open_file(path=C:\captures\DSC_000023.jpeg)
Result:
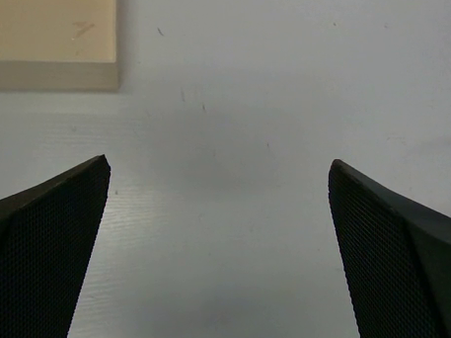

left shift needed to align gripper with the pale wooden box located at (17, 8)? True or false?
True

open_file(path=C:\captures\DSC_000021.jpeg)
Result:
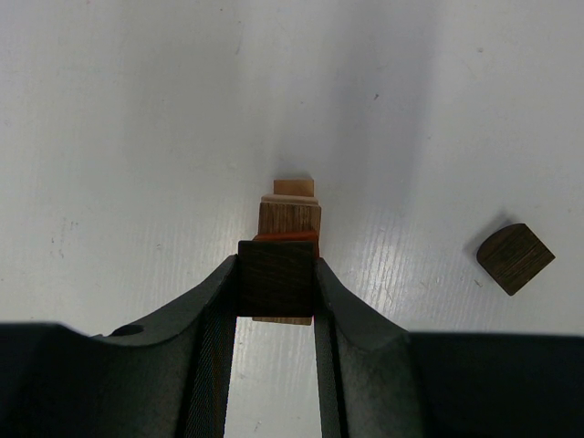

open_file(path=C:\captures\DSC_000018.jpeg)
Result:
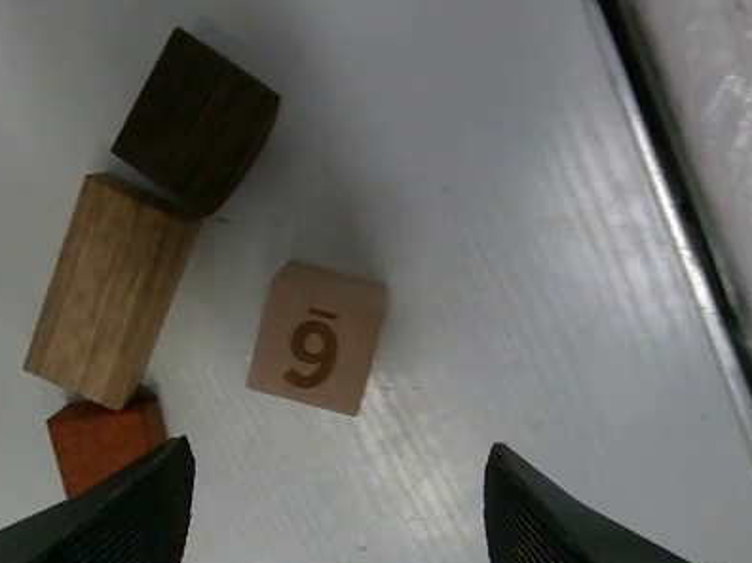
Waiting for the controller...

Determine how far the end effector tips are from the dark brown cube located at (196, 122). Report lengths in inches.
About 3.6 inches

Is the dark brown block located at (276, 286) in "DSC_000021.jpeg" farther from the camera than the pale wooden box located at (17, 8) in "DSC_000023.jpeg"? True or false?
False

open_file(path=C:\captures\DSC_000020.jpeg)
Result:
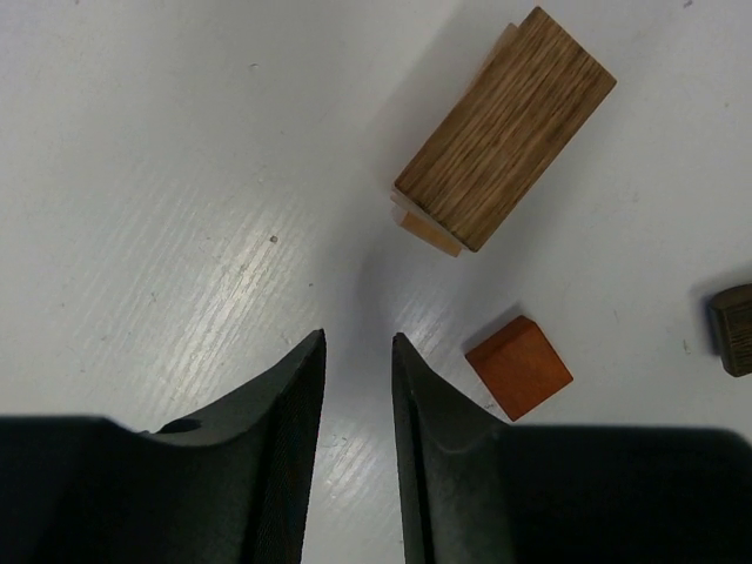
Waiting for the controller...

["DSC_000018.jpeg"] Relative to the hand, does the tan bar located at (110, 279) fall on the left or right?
Left

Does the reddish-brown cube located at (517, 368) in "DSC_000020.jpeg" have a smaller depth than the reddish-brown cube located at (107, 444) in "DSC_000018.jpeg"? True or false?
True

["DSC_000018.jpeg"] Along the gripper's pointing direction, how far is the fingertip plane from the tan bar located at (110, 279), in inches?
About 2.5 inches

